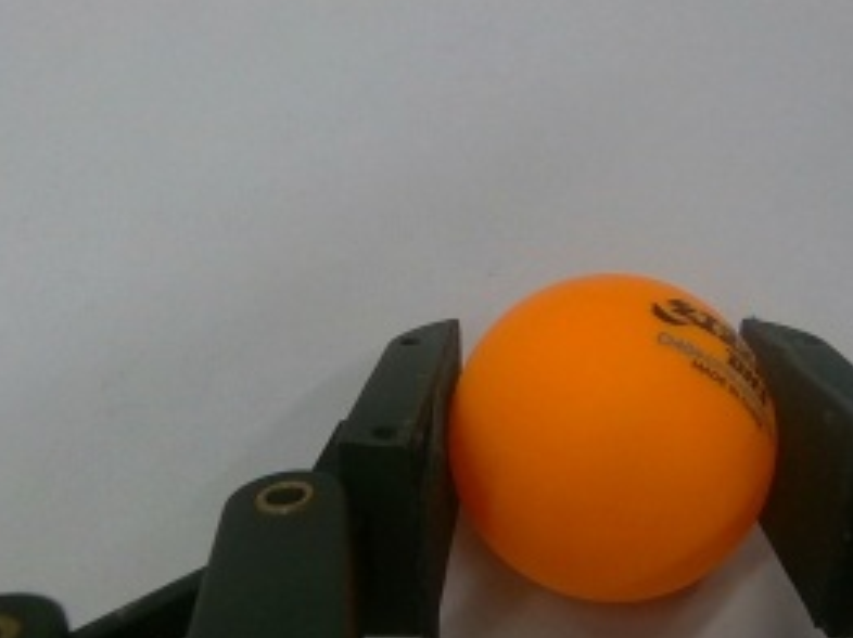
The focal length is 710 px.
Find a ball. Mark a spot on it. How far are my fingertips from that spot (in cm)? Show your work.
Where the fingertips would meet: at (590, 384), depth ≈ 11.2 cm
Ball: at (613, 434), depth ≈ 6.5 cm
Ahead = object depth - fingertip depth = 6.5 - 11.2 = -4.7 cm
Right of the fingertips ≈ -0.2 cm
Down from the fingertips ≈ 0.4 cm
Total distance = √(ahead² + right² + down²) = √((-4.7)² + (-0.2)² + 0.4²) = 4.7 cm
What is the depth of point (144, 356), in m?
0.122
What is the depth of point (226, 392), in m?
0.118
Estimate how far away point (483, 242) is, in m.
0.132
